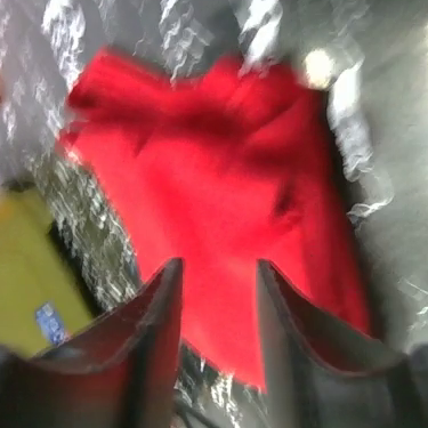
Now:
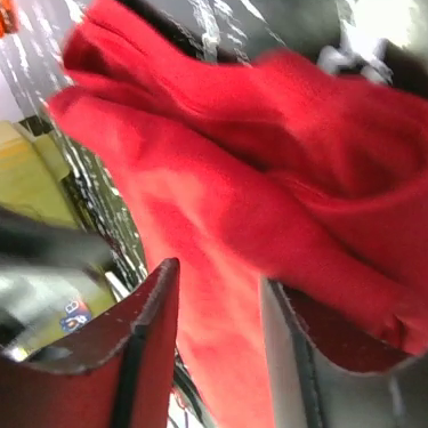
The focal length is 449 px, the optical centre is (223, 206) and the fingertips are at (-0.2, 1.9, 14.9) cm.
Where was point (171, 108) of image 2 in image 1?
[155, 117]
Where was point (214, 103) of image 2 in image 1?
[186, 103]
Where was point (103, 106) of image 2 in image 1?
[105, 126]
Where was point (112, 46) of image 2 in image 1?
[107, 85]
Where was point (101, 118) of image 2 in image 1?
[104, 134]
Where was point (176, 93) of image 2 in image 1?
[159, 104]
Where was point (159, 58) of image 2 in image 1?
[144, 85]
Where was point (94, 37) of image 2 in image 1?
[96, 80]
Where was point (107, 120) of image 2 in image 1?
[110, 134]
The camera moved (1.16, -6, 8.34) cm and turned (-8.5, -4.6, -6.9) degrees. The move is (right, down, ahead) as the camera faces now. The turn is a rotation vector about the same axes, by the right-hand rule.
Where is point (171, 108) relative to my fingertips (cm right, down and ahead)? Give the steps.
Same point in image 1: (155, 117)
Lens distortion: small
Without the rotation = (155, 117) rotated by (8.5, 4.6, 6.9) degrees = (205, 41)
Parallax in y = 41 - 108 = -67 px
Pixels from centre = 41 - 206 = -165 px
Depth = (focal length × move down - pixels from centre × move ahead) / parallax = (449 × (-6) - (-165) × 8.34) / (-67) = (-2694 - (-1376.1)) / (-67) = -1317.9 / (-67) = 19.7 cm
Right of the camera = (x - centre x) × depth / focal length = (171 - 223) × 19.7 / 449 = -2.3 cm
Down from the camera = (y - centre y) × depth / focal length = (108 - 206) × 19.7 / 449 = -4.3 cm
From the fingertips = (right, down, depth) - fingertips = (-2.3, -4.3, 19.7) - (-0.2, 1.9, 14.9) = (-2.1, -6.2, 4.8) cm
Between the fingers? no
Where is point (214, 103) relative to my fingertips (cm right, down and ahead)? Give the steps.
Same point in image 1: (186, 103)
Lens distortion: small
Without the rotation = (186, 103) rotated by (8.5, 4.6, 6.9) degrees = (239, 29)
Parallax in y = 29 - 103 = -74 px
Pixels from centre = 29 - 206 = -177 px
Depth = (focal length × move down - pixels from centre × move ahead) / parallax = (449 × (-6) - (-177) × 8.34) / (-74) = (-2694 - (-1476.18)) / (-74) = -1217.82 / (-74) = 16.5 cm
Right of the camera = (x - centre x) × depth / focal length = (214 - 223) × 16.5 / 449 = -0.3 cm
Down from the camera = (y - centre y) × depth / focal length = (103 - 206) × 16.5 / 449 = -3.8 cm
From the fingertips = (right, down, depth) - fingertips = (-0.3, -3.8, 16.5) - (-0.2, 1.9, 14.9) = (-0.1, -5.7, 1.6) cm
Between the fingers? no
